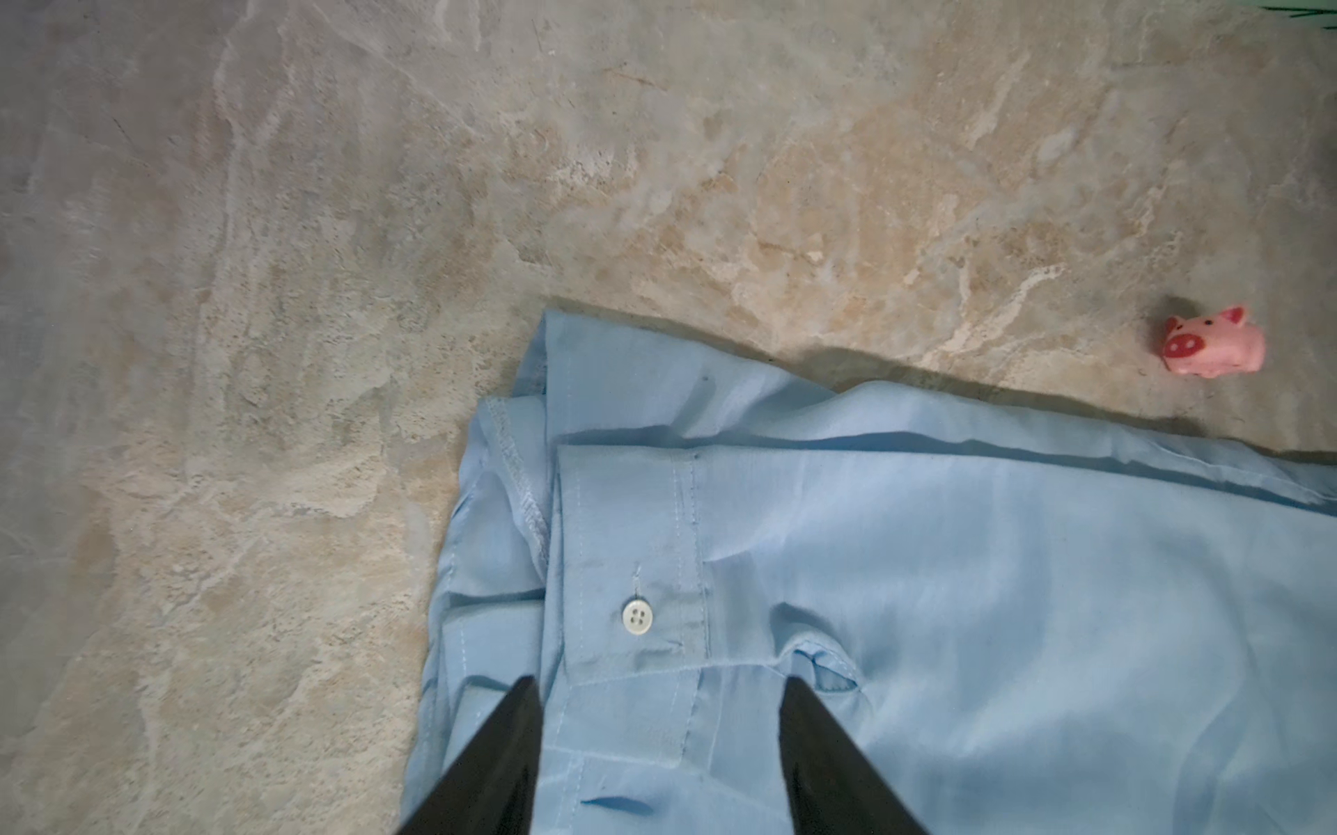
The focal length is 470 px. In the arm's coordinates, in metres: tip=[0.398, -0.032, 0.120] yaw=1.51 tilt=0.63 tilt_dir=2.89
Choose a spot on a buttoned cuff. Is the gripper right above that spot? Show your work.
Buttoned cuff: at (636, 564)
Spot straight below the gripper: (625, 615)
Offset right in the image ≈ 0.004 m
Offset up in the image ≈ 0.016 m
Image right, in the arm's axes = (cos(yaw), sin(yaw)) = (cos(1.51), sin(1.51)) = (0.061, 0.998)
Image up, in the arm's axes = (-sin(yaw), cos(yaw)) = (-0.998, 0.061)
Move = offset right × image right + offset up × image up = 0.004 × (0.061, 0.998) + 0.016 × (-0.998, 0.061) = (-0.016, 0.005) m
New position = tip + move = (0.398, -0.032) + (-0.016, 0.005) = (0.382, -0.027) m
Distance to move = √((-0.016)² + 0.005²) = 0.017 m
Lined up (within 0.02 m)? 0.017 < 0.02, so yes
